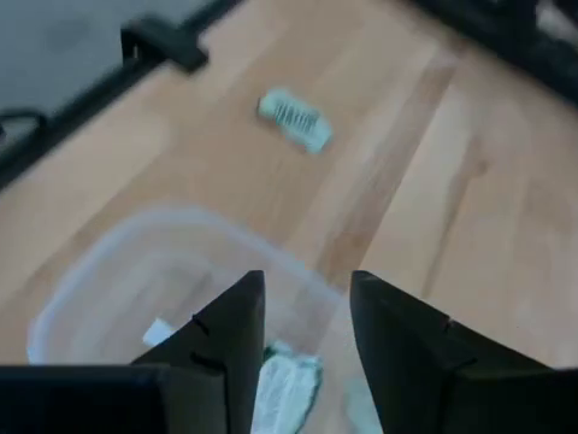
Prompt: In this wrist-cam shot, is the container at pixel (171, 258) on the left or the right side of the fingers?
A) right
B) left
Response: B) left

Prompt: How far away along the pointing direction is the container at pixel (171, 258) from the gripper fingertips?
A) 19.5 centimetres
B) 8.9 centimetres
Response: B) 8.9 centimetres

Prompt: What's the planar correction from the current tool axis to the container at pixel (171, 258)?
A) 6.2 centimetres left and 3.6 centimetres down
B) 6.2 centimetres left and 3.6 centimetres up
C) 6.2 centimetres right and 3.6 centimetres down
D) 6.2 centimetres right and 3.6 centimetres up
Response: A) 6.2 centimetres left and 3.6 centimetres down

